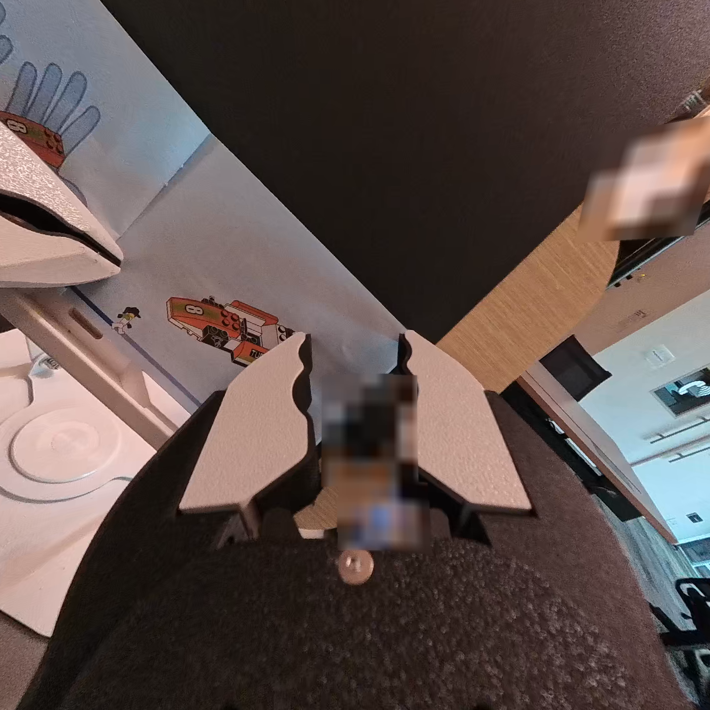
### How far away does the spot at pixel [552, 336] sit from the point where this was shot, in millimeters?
129 mm from the camera.

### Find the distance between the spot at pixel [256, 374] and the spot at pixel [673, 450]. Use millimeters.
That's roughly 5804 mm.

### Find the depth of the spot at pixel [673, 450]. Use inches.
Maybe 153.7 in.

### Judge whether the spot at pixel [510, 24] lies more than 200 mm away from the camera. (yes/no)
no

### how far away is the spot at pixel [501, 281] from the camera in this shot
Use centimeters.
Close to 12.7 cm.

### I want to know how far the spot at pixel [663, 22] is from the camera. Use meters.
Maybe 0.117 m.

